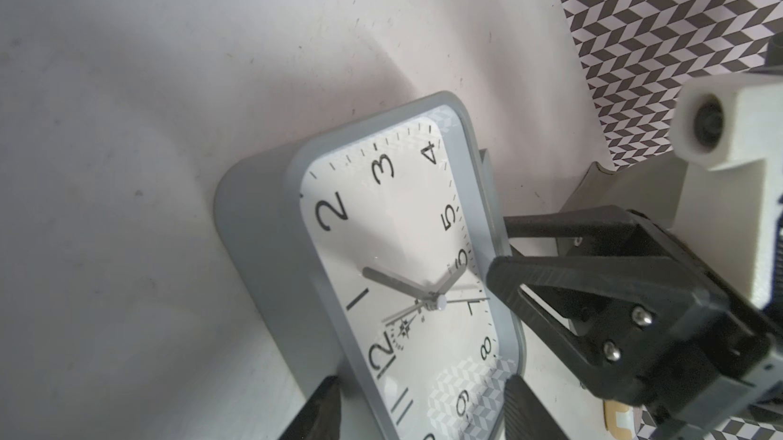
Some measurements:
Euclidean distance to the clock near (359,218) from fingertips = 0.049 metres
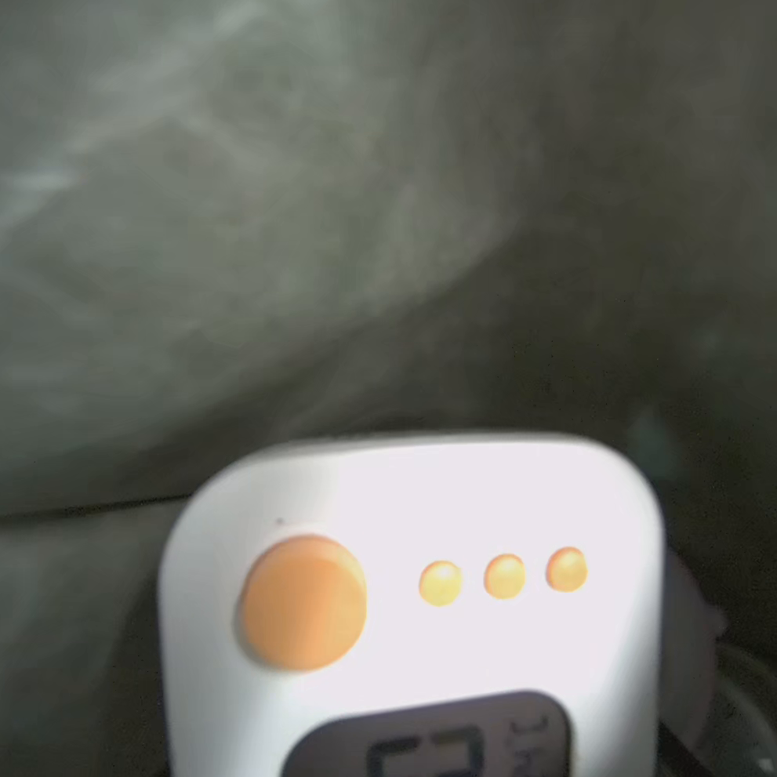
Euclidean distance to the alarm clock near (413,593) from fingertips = 0.042 metres
